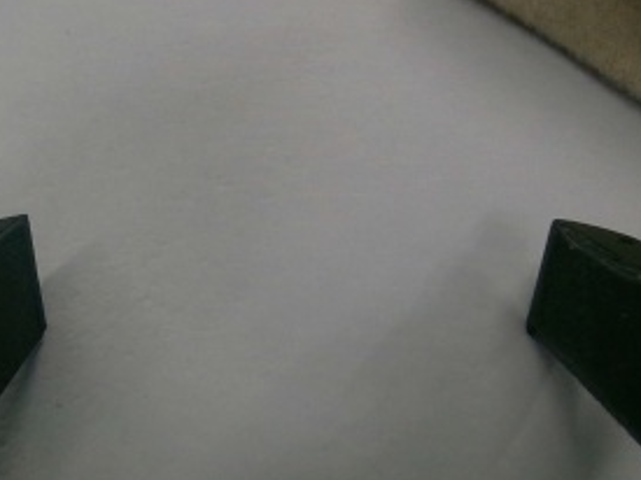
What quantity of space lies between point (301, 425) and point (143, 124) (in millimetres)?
74

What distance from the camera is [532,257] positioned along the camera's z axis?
0.111 meters

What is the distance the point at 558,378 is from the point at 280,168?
0.225 feet

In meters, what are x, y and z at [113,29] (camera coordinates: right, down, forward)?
(-0.053, -0.054, 0.123)

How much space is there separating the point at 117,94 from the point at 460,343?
9.3 cm

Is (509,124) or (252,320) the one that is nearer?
(252,320)

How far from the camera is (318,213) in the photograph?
109mm

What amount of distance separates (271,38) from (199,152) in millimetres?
38

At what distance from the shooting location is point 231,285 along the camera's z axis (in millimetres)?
99

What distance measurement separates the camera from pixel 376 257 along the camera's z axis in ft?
0.348

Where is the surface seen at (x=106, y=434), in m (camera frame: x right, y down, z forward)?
(-0.038, 0.034, 0.084)

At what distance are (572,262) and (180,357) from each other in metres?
0.067

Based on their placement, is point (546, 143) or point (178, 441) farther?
point (546, 143)

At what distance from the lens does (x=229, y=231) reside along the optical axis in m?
0.104

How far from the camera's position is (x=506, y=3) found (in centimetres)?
14.0

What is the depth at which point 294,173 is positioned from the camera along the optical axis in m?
0.112

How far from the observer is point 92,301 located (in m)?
0.094

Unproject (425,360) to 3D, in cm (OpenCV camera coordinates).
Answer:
(1.9, 2.3, 9.8)

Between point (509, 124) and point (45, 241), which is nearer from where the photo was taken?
point (45, 241)

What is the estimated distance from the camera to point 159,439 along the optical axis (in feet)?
0.280

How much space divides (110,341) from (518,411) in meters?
0.077
